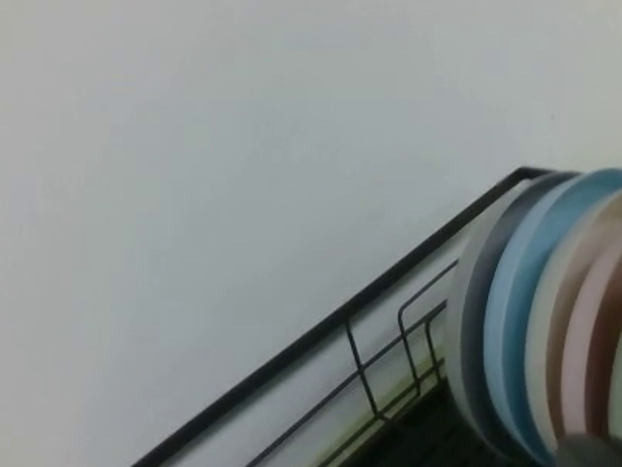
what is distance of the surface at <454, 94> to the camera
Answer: 69.9 cm
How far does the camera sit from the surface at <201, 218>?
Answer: 55.6 cm
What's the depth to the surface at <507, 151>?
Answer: 76.3 cm
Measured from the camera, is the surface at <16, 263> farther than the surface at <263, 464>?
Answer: no
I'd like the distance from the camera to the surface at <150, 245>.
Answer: 53.4 cm
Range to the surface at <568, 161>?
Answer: 82.2 cm
